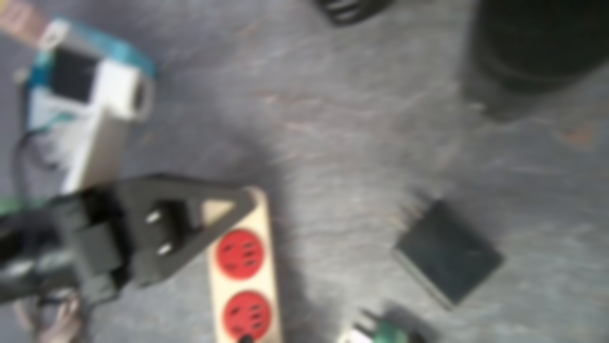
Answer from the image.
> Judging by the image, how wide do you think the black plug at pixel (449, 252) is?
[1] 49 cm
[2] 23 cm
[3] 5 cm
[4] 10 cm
3
